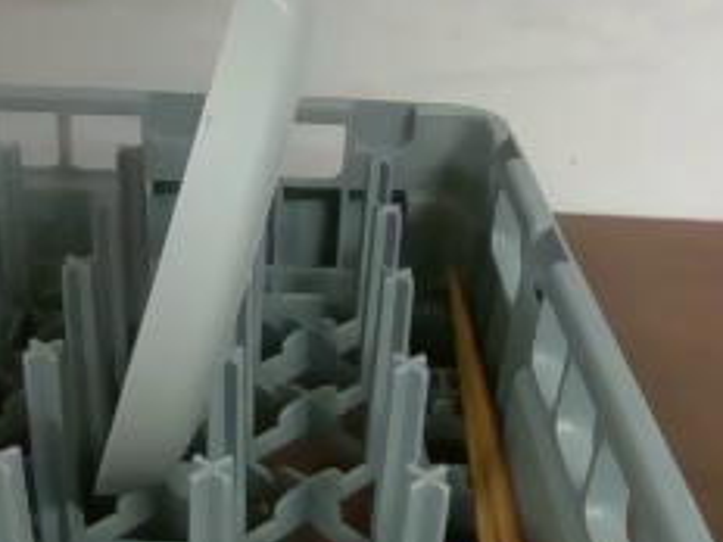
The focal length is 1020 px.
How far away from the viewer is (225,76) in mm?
252

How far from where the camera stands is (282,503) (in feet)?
1.162

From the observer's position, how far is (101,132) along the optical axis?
0.493 m

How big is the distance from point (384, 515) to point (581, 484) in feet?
0.213

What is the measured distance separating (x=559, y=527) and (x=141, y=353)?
136 millimetres

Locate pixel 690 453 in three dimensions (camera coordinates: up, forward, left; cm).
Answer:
(-7.7, 42.8, -13.6)

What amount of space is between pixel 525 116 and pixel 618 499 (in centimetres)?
37.2

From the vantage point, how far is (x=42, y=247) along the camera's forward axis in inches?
19.60

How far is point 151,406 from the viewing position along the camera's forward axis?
262 millimetres

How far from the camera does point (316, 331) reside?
46.6 centimetres

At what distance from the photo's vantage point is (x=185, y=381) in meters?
0.260

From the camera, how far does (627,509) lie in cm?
27.0

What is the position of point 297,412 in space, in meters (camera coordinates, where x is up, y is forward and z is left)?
(-0.058, 0.406, 0.027)

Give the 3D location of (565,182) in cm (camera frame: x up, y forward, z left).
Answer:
(5.3, 63.3, -12.3)

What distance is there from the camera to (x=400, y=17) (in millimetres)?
587

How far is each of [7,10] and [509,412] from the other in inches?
15.41

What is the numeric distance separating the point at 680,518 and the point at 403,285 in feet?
0.447
